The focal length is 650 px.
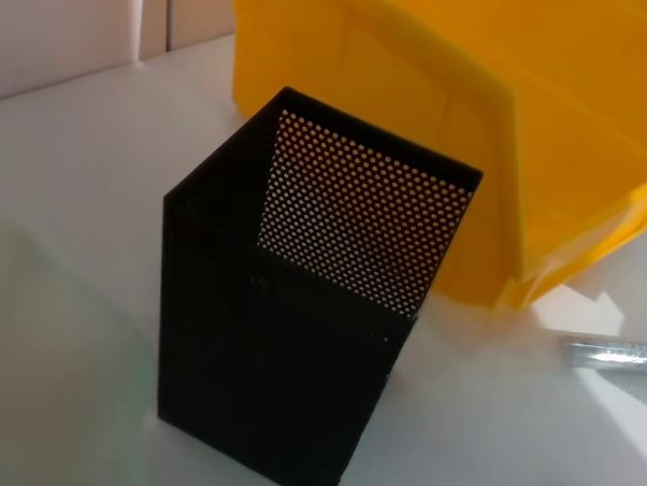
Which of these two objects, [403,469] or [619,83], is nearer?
[403,469]

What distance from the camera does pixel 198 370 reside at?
209mm

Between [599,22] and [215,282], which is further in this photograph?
[599,22]

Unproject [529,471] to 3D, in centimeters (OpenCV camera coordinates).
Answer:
(8.0, 8.9, 25.5)

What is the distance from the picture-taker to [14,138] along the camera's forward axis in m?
0.335

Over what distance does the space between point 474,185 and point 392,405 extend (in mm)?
106

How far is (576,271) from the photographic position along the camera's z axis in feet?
0.971

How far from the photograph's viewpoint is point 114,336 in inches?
10.36

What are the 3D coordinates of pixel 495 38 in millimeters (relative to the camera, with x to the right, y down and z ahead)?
(95, -113, 363)

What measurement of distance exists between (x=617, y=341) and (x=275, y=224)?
0.165 metres

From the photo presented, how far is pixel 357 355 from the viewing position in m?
0.172

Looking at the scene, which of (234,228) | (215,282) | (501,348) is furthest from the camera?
(501,348)

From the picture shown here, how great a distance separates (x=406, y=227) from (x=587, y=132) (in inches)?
6.32

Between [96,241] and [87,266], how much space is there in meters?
0.015

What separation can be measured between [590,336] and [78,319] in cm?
22.9

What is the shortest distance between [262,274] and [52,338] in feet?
0.420

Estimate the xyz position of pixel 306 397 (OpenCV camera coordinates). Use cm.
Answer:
(-0.5, 4.6, 19.3)

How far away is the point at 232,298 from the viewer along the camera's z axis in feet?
0.590

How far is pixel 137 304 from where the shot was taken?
0.277m

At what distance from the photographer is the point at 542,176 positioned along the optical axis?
13.38 inches

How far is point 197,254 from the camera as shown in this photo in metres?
0.175

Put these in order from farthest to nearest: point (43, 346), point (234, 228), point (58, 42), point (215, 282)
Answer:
point (58, 42) > point (43, 346) > point (234, 228) > point (215, 282)

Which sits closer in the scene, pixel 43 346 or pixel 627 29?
pixel 43 346
